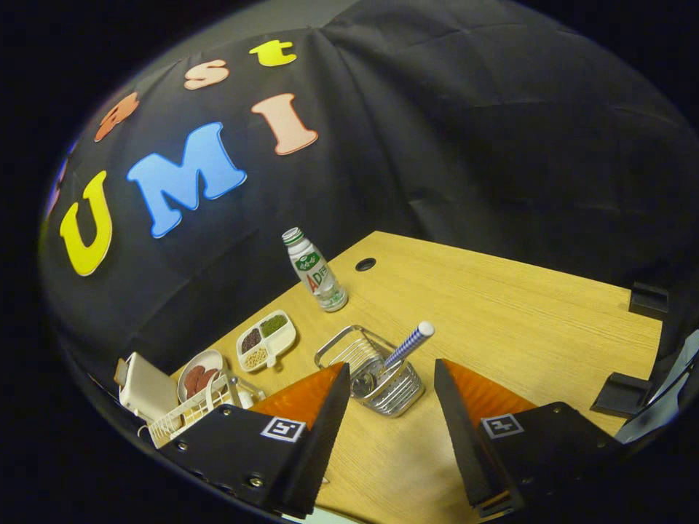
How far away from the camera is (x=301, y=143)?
2.419 feet

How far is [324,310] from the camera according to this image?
0.494 m

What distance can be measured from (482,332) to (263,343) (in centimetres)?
39.8

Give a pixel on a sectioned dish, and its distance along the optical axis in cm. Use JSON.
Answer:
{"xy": [266, 338], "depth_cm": 44.7}

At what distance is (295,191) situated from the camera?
2.513ft

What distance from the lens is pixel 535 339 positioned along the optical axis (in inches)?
8.33

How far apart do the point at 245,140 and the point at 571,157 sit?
3.158 ft

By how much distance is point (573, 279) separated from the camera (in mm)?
242

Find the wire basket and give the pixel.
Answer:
(373, 371)

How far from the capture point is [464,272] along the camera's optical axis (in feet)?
1.320

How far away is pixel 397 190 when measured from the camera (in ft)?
2.978

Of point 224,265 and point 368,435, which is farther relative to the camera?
point 224,265

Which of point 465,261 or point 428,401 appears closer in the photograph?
point 428,401

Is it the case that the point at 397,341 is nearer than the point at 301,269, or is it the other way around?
the point at 397,341

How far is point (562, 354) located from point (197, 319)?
2.884 ft

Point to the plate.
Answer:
(202,372)

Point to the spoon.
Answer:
(408,343)

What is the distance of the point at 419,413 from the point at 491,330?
159mm

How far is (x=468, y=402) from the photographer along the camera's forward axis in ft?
0.255

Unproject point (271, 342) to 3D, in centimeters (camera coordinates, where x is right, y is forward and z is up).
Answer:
(-15.9, 43.1, -17.7)

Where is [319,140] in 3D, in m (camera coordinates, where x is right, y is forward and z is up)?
(-0.130, 0.760, 0.501)

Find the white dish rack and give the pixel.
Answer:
(187, 411)
